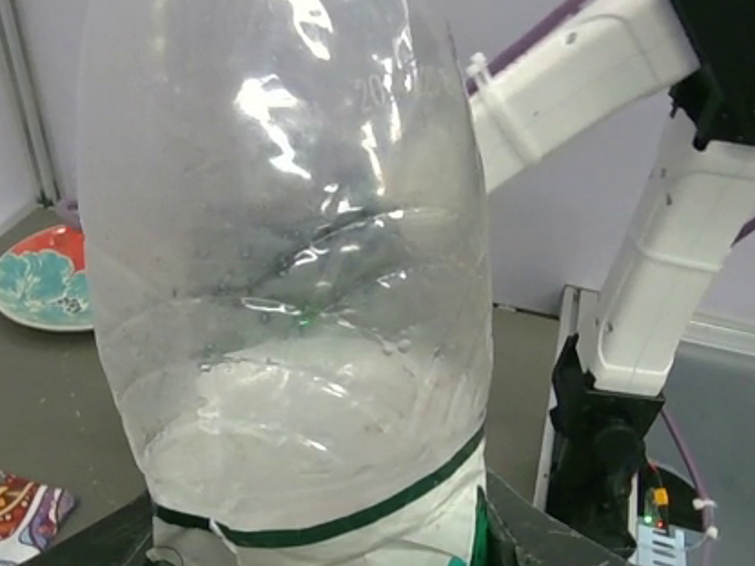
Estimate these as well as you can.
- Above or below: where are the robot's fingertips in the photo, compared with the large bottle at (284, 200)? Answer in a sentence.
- In the photo, the robot's fingertips are below the large bottle at (284, 200).
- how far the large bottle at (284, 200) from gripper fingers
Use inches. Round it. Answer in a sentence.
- Measured at the fingertips, my distance to the large bottle at (284, 200) is 3 in.
